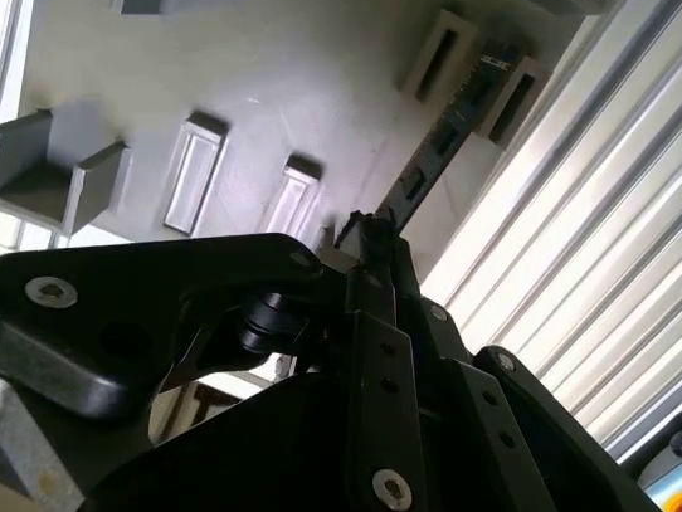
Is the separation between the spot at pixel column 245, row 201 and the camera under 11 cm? No
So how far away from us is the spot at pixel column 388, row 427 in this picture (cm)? Estimated at 7.2 cm.
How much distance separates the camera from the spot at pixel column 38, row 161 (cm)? 23.0 cm or so.
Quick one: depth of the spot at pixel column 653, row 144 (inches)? Looks like 9.2 in.
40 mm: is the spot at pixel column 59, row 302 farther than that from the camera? Yes
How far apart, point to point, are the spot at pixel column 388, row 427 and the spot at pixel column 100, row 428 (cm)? Around 4.0 cm.
